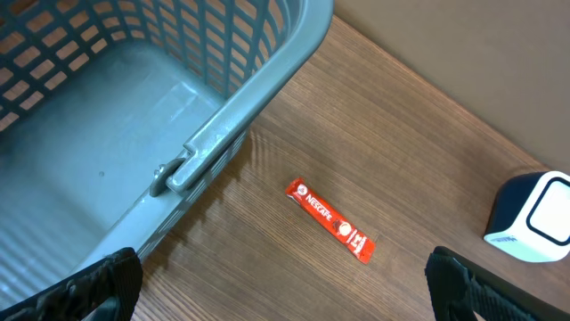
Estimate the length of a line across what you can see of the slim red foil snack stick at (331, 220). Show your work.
True size: about 15.6 cm
Edge pixels: (291, 184), (371, 255)
Apparent size = sqrt((371 - 291)^2 + (255 - 184)^2) = 107 px
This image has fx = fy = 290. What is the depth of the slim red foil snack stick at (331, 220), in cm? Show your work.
Distance from the camera = focal length * true size / apparent size = 290 * 15.6 / 107 = 42.3 cm
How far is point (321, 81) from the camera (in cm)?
48.9
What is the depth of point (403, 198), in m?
0.456
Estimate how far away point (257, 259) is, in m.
0.401
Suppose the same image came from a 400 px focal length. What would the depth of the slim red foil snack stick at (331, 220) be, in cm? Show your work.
Distance from the camera = focal length * true size / apparent size = 400 * 15.6 / 107 = 58.3 cm
